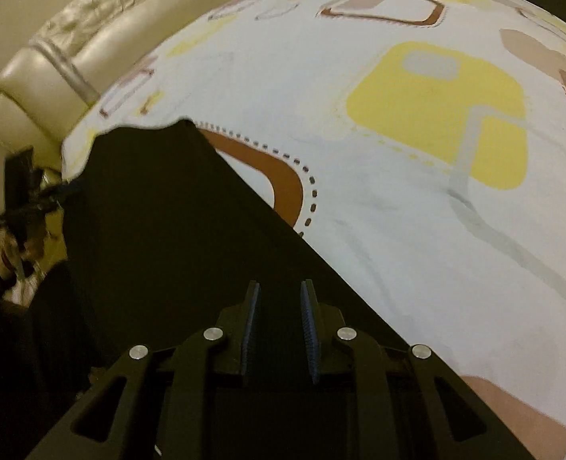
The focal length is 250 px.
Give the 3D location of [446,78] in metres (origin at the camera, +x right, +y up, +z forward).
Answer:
(0.175, 0.161, 0.180)

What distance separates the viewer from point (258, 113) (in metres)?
0.240

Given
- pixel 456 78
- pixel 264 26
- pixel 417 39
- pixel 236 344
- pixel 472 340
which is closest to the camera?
pixel 236 344

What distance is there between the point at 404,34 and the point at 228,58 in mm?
303

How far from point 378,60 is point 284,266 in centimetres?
26.0

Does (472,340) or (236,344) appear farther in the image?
(472,340)

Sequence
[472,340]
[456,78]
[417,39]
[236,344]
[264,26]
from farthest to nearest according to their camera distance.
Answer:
[264,26] > [417,39] > [456,78] > [472,340] > [236,344]

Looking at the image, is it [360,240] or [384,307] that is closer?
[384,307]

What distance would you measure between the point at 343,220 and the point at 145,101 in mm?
521

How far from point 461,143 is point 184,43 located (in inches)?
34.15

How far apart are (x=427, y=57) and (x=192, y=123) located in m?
0.300

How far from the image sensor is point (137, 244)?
19.5 centimetres

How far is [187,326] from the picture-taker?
5.91 inches

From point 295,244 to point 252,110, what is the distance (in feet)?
0.566

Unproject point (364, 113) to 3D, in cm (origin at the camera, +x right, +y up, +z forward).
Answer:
(7.3, 10.3, 19.2)

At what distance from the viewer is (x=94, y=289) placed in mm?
185

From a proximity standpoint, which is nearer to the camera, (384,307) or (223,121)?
(384,307)

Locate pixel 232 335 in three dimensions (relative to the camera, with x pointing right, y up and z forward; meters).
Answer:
(-0.018, -0.037, 0.080)

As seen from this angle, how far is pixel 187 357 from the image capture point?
0.065m

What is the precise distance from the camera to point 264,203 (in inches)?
7.03

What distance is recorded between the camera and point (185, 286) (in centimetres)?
16.5

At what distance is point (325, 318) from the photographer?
0.092 metres

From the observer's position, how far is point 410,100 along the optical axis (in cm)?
18.3
